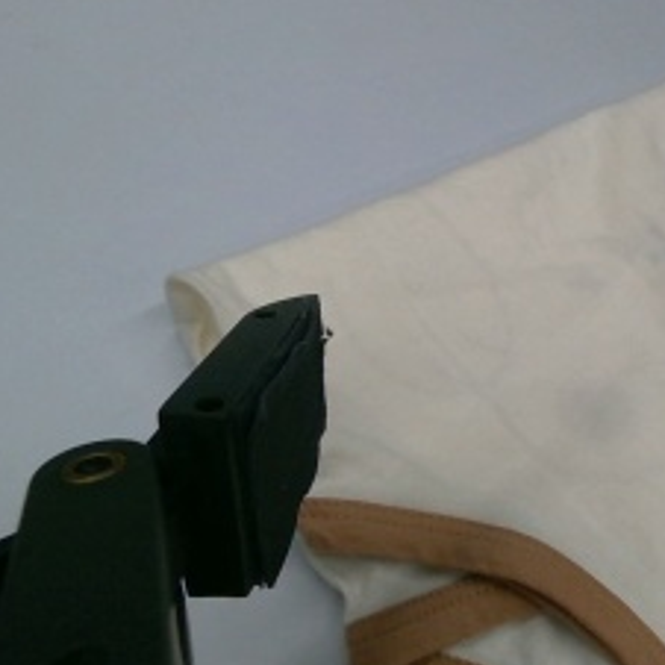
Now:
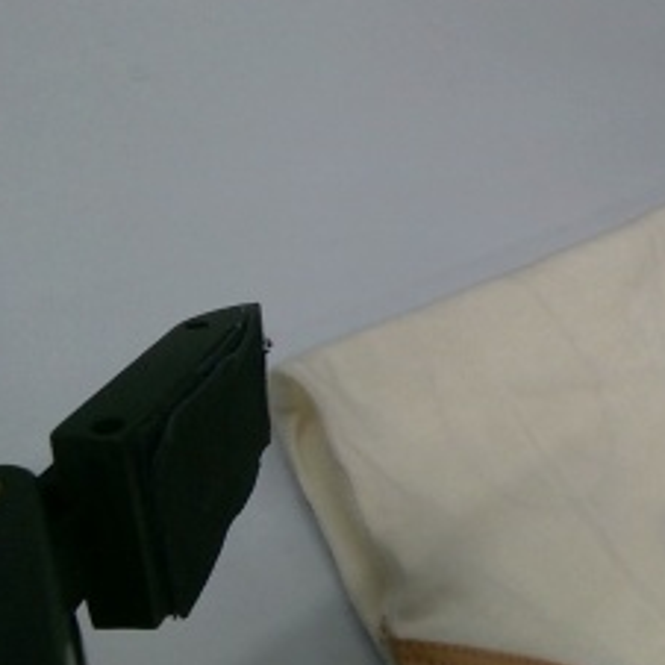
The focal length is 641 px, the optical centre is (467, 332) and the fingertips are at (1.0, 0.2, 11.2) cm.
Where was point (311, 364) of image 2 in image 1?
[208, 273]
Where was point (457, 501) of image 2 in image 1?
[357, 389]
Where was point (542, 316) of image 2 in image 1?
[438, 225]
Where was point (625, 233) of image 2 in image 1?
[519, 150]
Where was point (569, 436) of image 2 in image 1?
[466, 329]
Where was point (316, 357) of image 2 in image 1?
[213, 268]
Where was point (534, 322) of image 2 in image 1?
[429, 231]
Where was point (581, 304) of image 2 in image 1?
[476, 214]
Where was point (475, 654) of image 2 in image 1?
[367, 508]
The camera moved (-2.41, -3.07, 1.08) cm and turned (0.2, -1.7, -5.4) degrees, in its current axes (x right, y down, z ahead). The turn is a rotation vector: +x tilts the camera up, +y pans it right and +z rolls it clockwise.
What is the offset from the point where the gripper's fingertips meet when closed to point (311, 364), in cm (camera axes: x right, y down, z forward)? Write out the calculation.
In image 1: (208, 273)
Lens distortion: small
With the camera's turn undone = (208, 273) rotated by (-0.2, 1.7, 5.4) degrees = (236, 253)
Parallax in y = 253 - 364 = -111 px
Pixels from centre = 253 - 332 = -79 px
Depth = (focal length · move down - pixels from centre · move ahead) / parallax = (641 · (-3.07) - (-79) · 1.08) / (-111) = (-1967.87 - (-85.32)) / (-111) = -1882.55 / (-111) = 17.0 cm
Right of the camera = (x - centre x) · depth / focal length = (311 - 467) · 17.0 / 641 = -4.1 cm
Down from the camera = (y - centre y) · depth / focal length = (364 - 332) · 17.0 / 641 = 0.8 cm
Offset = (right, down, depth) - fingertips = (-4.1, 0.8, 17.0) - (1.0, 0.2, 11.2) = (-5.1, 0.6, 5.8) cm
Between the fingers? no
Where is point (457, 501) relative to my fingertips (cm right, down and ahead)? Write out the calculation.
In image 1: (357, 389)
Lens distortion: small
With the camera's turn undone = (357, 389) rotated by (-0.2, 1.7, 5.4) degrees = (371, 381)
Parallax in y = 381 - 501 = -120 px
Pixels from centre = 381 - 332 = 49 px
Depth = (focal length · move down - pixels from centre · move ahead) / parallax = (641 · (-3.07) - 49 · 1.08) / (-120) = (-1967.87 - 52.92) / (-120) = -2020.79 / (-120) = 16.8 cm
Right of the camera = (x - centre x) · depth / focal length = (457 - 467) · 16.8 / 641 = -0.3 cm
Down from the camera = (y - centre y) · depth / focal length = (501 - 332) · 16.8 / 641 = 4.4 cm
Offset = (right, down, depth) - fingertips = (-0.3, 4.4, 16.8) - (1.0, 0.2, 11.2) = (-1.3, 4.2, 5.6) cm
Between the fingers? no
